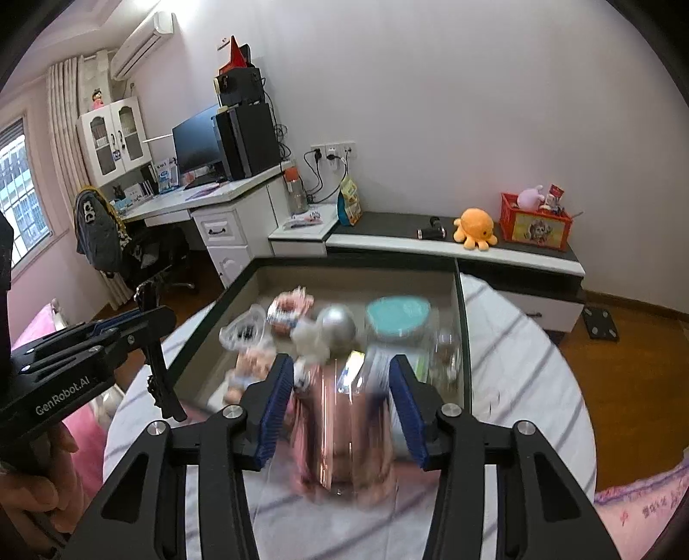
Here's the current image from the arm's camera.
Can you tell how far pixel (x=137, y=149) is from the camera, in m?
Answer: 1.517
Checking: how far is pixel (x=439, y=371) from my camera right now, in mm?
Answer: 219
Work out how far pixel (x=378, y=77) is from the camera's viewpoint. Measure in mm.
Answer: 909
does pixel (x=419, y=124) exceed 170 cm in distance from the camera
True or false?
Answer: False
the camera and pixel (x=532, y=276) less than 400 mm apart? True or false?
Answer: False
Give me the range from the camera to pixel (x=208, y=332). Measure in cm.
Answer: 28.4
